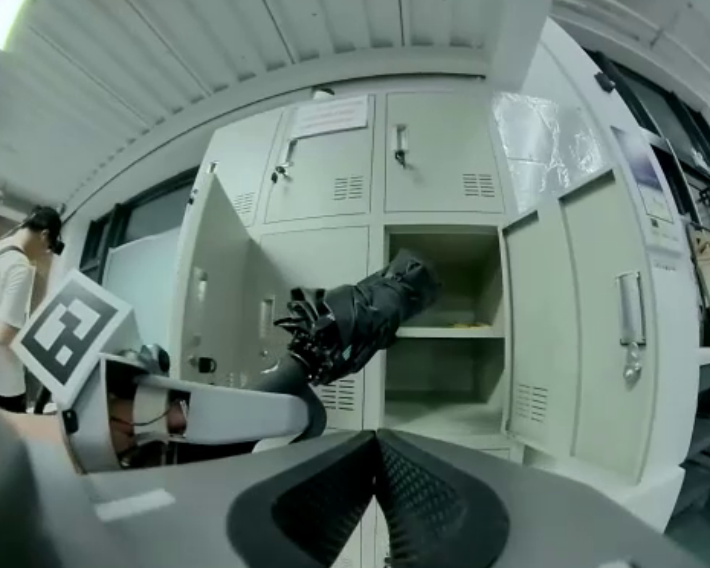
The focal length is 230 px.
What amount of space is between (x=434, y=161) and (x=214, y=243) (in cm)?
48.3

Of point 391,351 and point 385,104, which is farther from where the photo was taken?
point 391,351

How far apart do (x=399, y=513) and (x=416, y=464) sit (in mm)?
31

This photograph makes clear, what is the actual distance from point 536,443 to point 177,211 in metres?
2.501

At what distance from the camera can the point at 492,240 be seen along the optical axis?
1.589ft

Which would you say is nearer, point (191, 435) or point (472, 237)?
point (191, 435)

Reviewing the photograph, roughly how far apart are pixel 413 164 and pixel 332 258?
0.945 feet

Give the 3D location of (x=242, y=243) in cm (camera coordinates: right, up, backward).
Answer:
(-25.3, 9.5, -49.9)

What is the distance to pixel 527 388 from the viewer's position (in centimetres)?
31.4

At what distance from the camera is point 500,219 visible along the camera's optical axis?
427mm

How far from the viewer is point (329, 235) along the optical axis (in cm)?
50.3

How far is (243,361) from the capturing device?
1.570 feet

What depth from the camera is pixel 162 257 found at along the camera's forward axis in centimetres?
163.9

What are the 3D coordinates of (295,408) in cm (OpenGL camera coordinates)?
(-4.0, -7.9, -13.4)

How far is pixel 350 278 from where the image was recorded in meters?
0.467

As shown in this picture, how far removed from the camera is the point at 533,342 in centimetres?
32.2

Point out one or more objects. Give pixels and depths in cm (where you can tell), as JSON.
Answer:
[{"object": "umbrella", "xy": [359, 313]}, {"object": "open locker", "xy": [446, 359], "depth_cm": 73.7}]

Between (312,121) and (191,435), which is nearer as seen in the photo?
(191,435)
